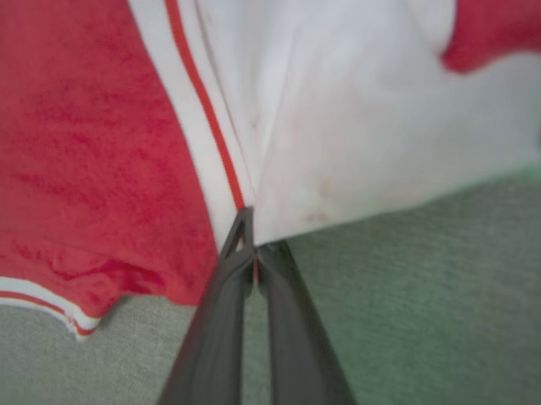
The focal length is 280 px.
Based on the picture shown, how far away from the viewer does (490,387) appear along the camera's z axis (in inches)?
3.82

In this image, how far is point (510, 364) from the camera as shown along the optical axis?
0.093 metres

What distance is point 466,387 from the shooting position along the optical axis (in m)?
0.096

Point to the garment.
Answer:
(61, 141)

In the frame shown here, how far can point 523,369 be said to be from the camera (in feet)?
0.311

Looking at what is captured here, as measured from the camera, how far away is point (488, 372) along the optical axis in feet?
0.315
